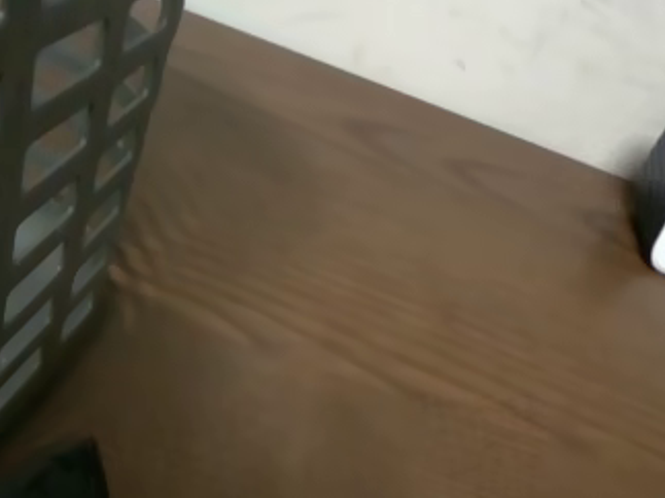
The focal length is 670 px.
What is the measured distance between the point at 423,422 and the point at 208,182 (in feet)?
0.655

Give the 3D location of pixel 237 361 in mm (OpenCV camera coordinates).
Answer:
(-43, 52, 321)

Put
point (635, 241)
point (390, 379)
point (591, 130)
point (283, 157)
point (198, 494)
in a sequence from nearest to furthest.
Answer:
1. point (198, 494)
2. point (390, 379)
3. point (283, 157)
4. point (635, 241)
5. point (591, 130)

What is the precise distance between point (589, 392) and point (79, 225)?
0.915ft

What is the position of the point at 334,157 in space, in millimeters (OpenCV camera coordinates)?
(3, -66, 484)

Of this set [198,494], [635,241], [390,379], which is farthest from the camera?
[635,241]

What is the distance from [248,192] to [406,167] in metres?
0.136

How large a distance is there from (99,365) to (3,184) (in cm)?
14.9

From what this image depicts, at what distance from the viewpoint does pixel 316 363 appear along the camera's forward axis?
1.086ft

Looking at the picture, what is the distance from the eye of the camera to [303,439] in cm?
29.6

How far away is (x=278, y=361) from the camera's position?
32.7 centimetres

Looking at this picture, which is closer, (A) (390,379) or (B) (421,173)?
(A) (390,379)

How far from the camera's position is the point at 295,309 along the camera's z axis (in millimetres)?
355

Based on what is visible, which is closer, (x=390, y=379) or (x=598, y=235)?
(x=390, y=379)

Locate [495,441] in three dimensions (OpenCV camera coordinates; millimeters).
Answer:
(80, 94, 321)

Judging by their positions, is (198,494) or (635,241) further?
(635,241)

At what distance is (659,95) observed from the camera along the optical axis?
556 millimetres

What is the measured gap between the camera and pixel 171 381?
302mm

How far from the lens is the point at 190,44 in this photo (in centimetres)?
55.8

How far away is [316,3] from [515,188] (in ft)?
0.779

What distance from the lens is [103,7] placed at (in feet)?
0.561

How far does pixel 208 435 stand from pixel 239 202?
0.165m

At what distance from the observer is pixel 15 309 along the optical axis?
231 mm
